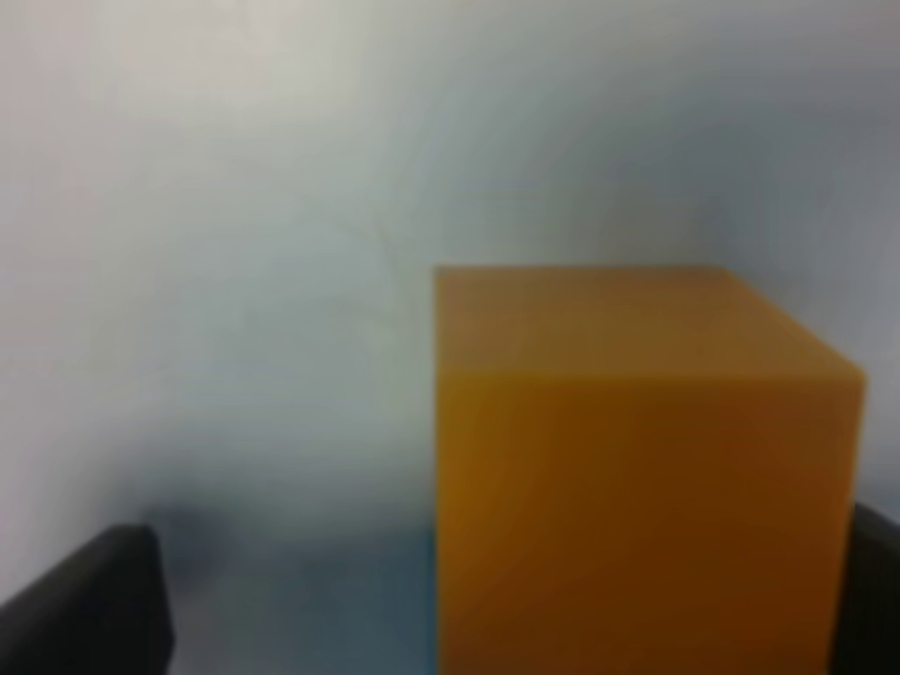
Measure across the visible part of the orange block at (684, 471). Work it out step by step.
Real size: about 4.3 cm
Edge pixels: (438, 471), (852, 471)
Size in pixels = 852 - 438 = 414 px
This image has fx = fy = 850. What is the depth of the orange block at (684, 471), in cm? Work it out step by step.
Distance from the camera = focal length * real size / size in pixels = 850 * 4.3 / 414 = 8.8 cm
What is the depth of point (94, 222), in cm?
11.1
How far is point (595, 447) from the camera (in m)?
0.09
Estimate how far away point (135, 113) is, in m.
0.11
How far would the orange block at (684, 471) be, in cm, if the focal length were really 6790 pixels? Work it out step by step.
Distance from the camera = focal length * real size / size in pixels = 6790 * 4.3 / 414 = 70.5 cm
